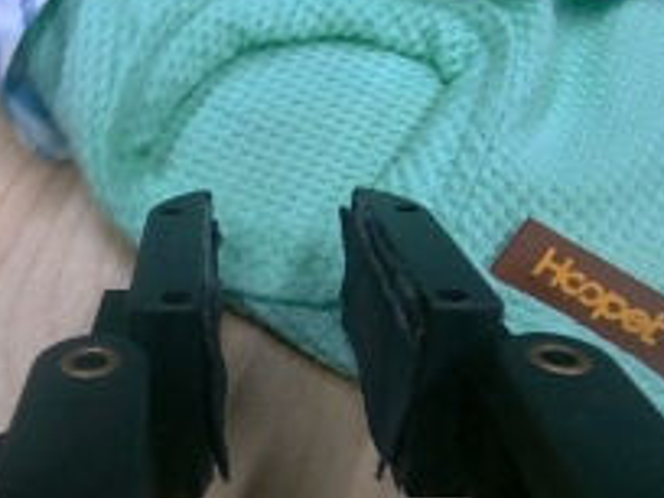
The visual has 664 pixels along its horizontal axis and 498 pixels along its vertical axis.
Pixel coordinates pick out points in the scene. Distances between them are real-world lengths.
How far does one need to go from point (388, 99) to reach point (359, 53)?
0.037 feet

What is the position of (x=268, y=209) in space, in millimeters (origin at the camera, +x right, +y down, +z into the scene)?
(-10, -6, 113)

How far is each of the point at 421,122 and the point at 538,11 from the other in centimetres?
2.9

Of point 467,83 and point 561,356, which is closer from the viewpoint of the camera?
point 561,356

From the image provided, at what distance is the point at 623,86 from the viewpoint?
13.6 centimetres

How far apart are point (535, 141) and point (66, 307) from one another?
82 mm

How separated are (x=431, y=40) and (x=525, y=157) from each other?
0.028 metres

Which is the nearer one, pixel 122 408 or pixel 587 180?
pixel 122 408

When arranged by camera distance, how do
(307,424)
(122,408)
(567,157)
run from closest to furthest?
(122,408), (307,424), (567,157)

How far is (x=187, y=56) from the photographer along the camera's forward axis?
12.1 centimetres

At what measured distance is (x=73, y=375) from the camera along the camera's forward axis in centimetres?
6.3

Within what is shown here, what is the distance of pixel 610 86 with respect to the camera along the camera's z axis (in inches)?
5.36

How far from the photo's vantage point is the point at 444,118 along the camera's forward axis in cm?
12.5

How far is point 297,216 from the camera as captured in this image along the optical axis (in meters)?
0.111

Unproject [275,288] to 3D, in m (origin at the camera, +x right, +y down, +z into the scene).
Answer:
(-0.009, 0.006, 0.105)

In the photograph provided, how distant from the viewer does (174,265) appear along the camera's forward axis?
80 millimetres

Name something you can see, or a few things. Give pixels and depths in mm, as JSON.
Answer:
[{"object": "brown label", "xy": [603, 301], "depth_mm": 112}]

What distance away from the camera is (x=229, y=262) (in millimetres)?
105
